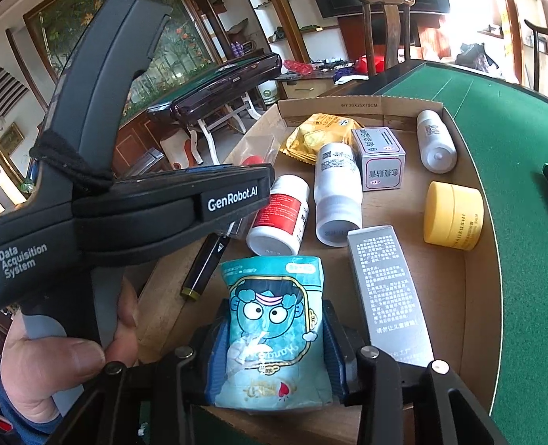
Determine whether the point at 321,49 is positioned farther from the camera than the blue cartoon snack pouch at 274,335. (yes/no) yes
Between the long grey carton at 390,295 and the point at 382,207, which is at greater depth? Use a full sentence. From the camera's viewpoint, the farther of the long grey carton at 390,295 and the point at 382,207 is the point at 382,207.
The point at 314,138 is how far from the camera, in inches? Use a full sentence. The distance from the camera to the point at 314,138 is 8.5in.
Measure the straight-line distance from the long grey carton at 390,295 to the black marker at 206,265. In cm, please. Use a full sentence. As the crow flies, the long grey carton at 390,295 to the black marker at 206,265 is 13.2cm.
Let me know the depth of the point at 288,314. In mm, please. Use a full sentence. Seen from the camera, the point at 288,314 lies at a depth of 98mm.
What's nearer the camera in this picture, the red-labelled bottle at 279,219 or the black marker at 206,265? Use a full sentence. Of the black marker at 206,265 and the red-labelled bottle at 279,219, the one nearer the lens is the red-labelled bottle.
